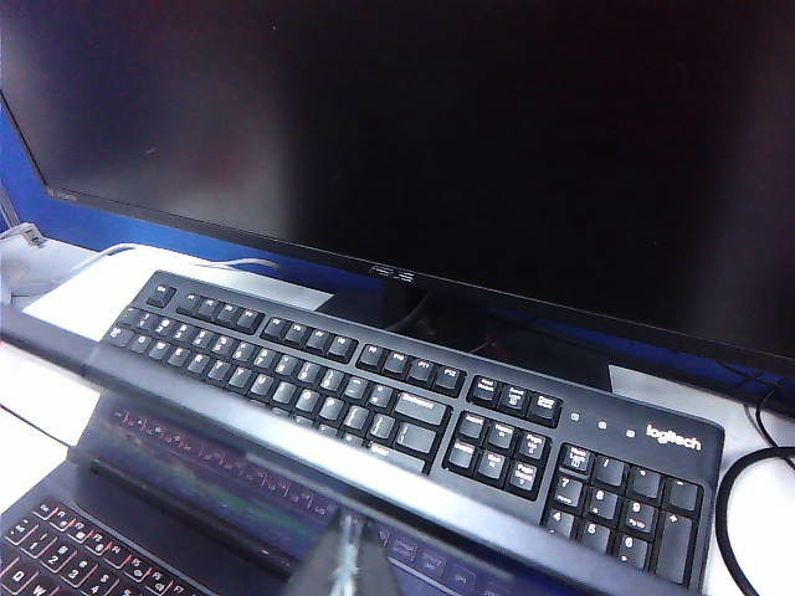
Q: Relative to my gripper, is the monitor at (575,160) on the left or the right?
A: Relative to the end effector, the monitor at (575,160) falls on the right.
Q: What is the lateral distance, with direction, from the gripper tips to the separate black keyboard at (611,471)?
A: In the left-right direction, the separate black keyboard at (611,471) is displaced from the claw by 12.4 centimeters to the right.
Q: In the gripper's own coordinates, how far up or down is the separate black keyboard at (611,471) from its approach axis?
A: The up/down offset of the separate black keyboard at (611,471) from the tool axis, in the gripper's frame, is 17.3 centimeters down.
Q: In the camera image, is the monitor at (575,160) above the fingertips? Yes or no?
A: Yes.
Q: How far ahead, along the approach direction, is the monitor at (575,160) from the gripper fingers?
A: Moving straight along its axis, the tool tip reaches the level of the monitor at (575,160) after 17.8 centimeters.
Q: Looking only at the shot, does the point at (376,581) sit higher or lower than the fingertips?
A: The point at (376,581) is lower in the shot.
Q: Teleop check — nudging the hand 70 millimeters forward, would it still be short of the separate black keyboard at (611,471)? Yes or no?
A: Yes.
